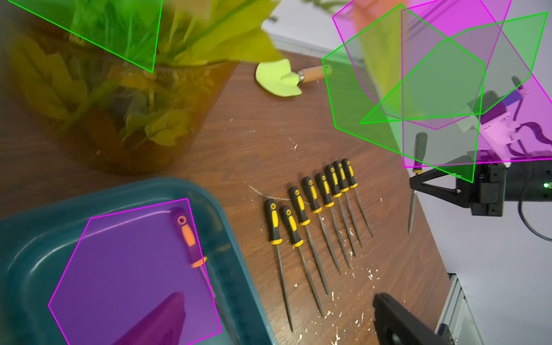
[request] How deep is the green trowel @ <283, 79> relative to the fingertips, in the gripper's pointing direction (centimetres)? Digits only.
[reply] 37.2
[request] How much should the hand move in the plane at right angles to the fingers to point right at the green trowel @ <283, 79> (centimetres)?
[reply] right 1.6 / up 9.1
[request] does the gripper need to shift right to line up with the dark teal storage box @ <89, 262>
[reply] no
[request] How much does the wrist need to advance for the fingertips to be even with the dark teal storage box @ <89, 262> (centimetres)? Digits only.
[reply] 6.6
